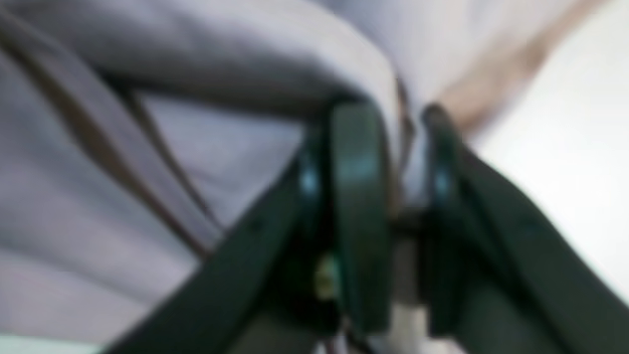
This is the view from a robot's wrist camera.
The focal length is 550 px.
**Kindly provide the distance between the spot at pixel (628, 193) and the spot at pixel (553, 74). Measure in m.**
0.06 meters

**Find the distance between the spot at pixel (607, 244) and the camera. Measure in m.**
0.20 meters

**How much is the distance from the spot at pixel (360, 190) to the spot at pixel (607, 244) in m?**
0.15 meters

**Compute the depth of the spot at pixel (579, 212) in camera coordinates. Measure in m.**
0.19 meters

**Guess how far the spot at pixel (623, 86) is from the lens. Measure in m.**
0.18 meters

